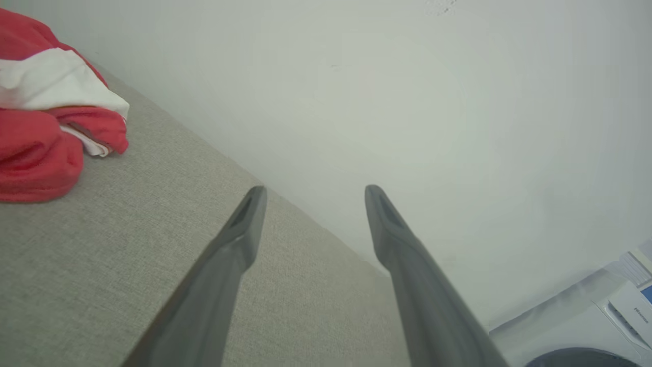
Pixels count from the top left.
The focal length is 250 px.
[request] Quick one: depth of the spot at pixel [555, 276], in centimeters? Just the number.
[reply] 92.1
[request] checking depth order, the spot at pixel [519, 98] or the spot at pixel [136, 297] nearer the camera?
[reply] spot at pixel [136, 297]
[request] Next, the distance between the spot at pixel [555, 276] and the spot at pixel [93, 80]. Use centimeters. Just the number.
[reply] 142.2
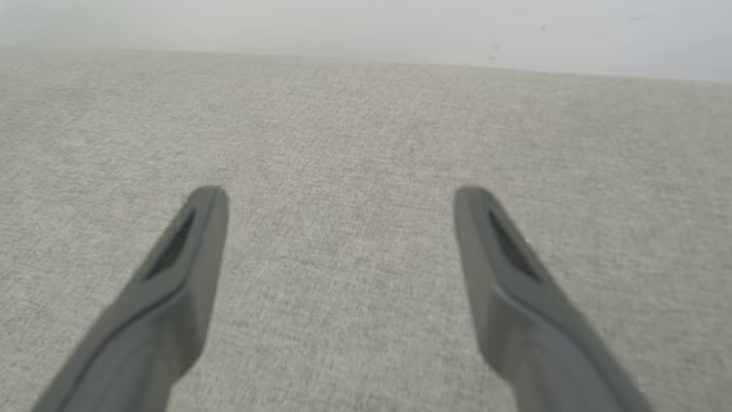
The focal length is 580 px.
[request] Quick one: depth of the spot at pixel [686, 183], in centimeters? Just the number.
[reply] 23.6
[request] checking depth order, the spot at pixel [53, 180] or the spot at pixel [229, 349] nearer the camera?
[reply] spot at pixel [229, 349]
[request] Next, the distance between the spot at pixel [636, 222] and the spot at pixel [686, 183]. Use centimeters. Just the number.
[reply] 3.8
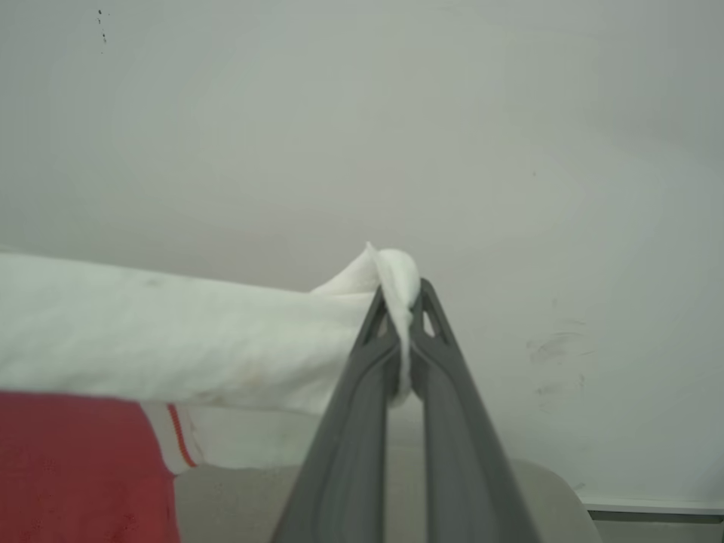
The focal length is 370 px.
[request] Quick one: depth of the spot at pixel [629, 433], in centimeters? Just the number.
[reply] 61.6
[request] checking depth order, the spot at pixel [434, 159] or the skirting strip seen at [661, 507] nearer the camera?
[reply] spot at pixel [434, 159]
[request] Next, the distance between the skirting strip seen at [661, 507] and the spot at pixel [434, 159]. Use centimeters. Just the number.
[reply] 86.1
